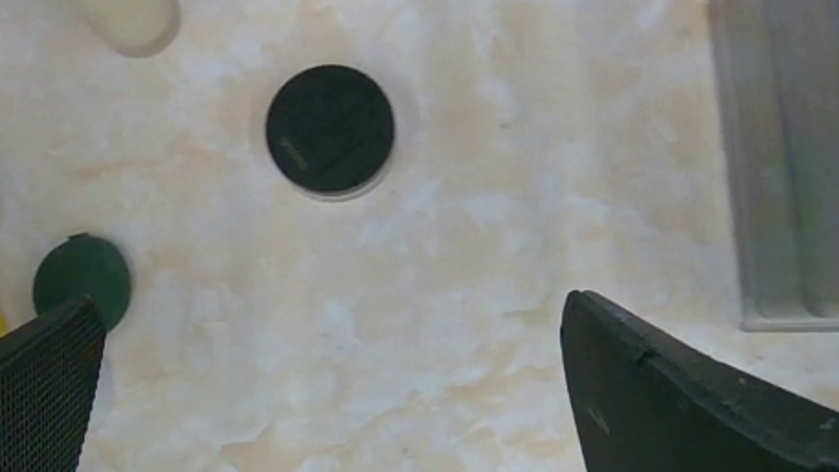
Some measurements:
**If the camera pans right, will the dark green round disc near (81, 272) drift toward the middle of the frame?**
no

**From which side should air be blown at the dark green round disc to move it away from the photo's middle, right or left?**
right

